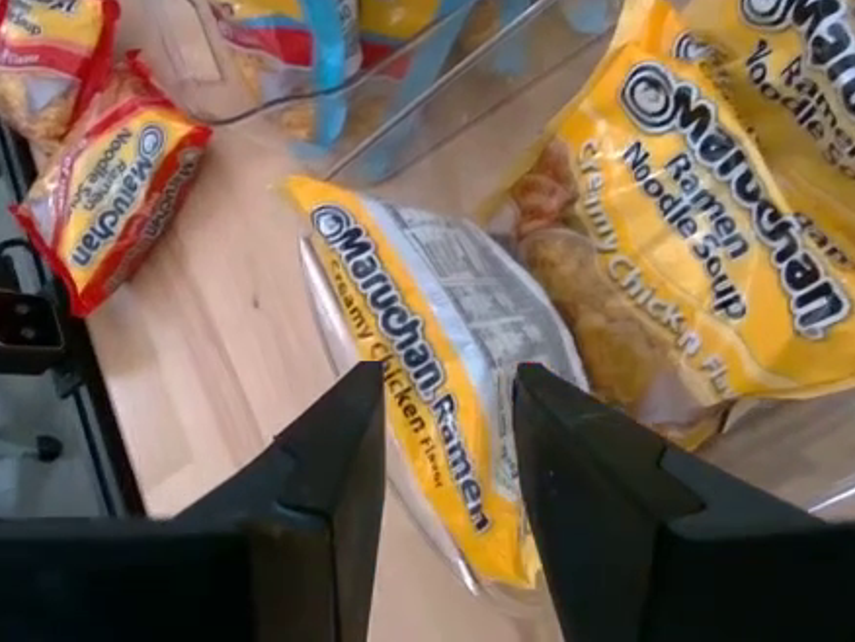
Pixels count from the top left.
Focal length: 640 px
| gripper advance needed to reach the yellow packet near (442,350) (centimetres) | 7 |
